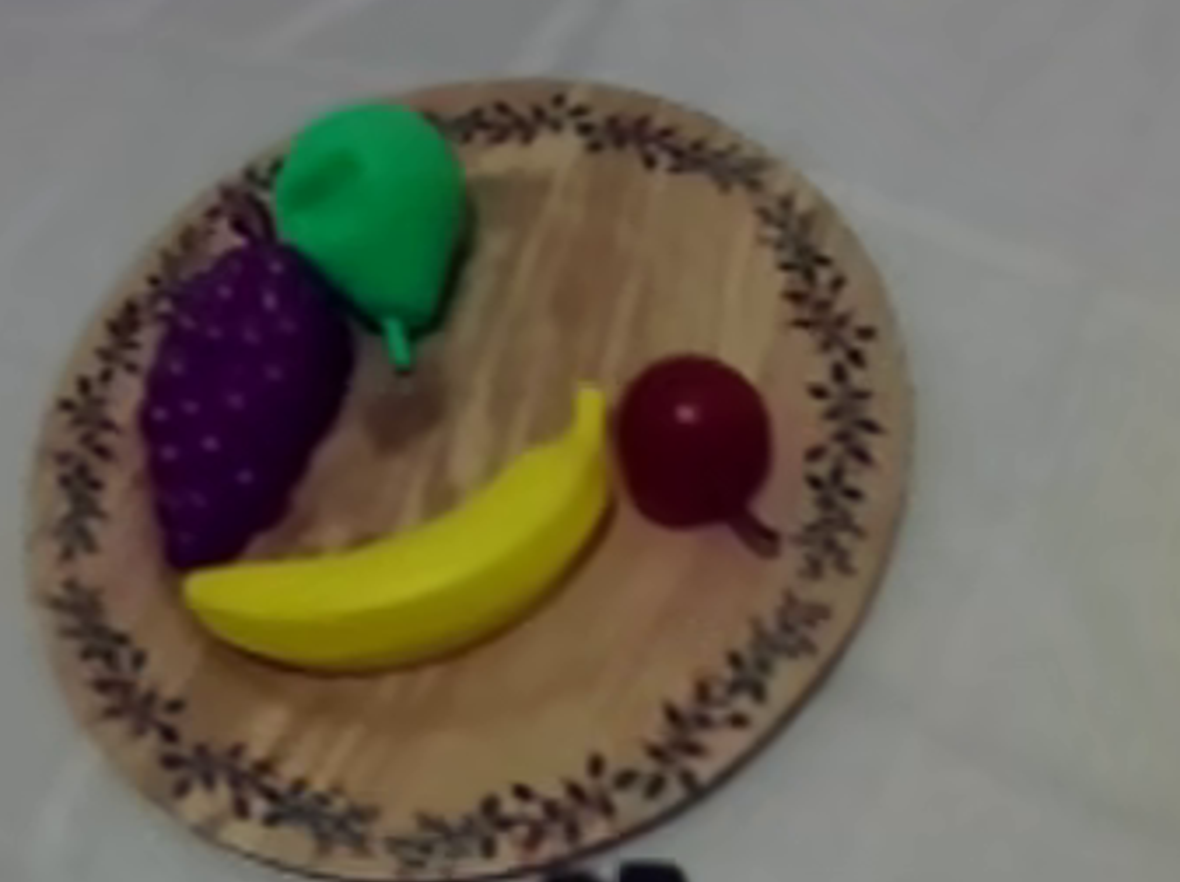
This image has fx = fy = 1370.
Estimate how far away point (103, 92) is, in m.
0.551
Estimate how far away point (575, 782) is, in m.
0.393
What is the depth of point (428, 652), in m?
0.410
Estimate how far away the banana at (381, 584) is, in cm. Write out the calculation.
Real size ≈ 12.4 cm
Endpoints: (244, 650), (607, 476)
Size in pixels = sqrt((607 - 244)^2 + (650 - 476)^2) = 403 px
Depth = focal length * real size / size in pixels = 1370 * 12.4 / 403 = 42.2 cm
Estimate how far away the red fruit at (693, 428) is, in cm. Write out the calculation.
Real size ≈ 5.1 cm
Endpoints: (691, 354), (697, 522)
Size in pixels = sqrt((697 - 691)^2 + (522 - 354)^2) = 168 px
Depth = focal length * real size / size in pixels = 1370 * 5.1 / 168 = 41.6 cm
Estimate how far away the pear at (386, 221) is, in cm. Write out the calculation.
Real size ≈ 6.0 cm
Endpoints: (326, 275), (457, 159)
Size in pixels = sqrt((457 - 326)^2 + (275 - 159)^2) = 175 px
Depth = focal length * real size / size in pixels = 1370 * 6.0 / 175 = 47.0 cm
